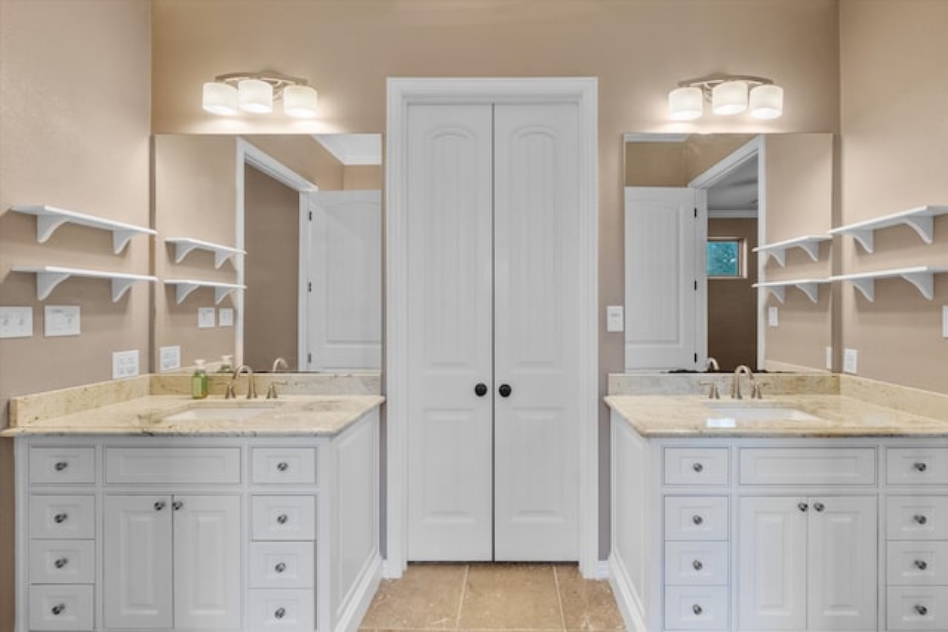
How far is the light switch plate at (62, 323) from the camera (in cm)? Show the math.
Edge pixels: (43, 321), (80, 321)
Physical span ≈ 14.2 cm
Apparent span = 80 - 43 = 37 px
Focal length ≈ 550 px
Distance = focal length · physical span / apparent span = 550 · 14.2 / 37 = 211.1 cm
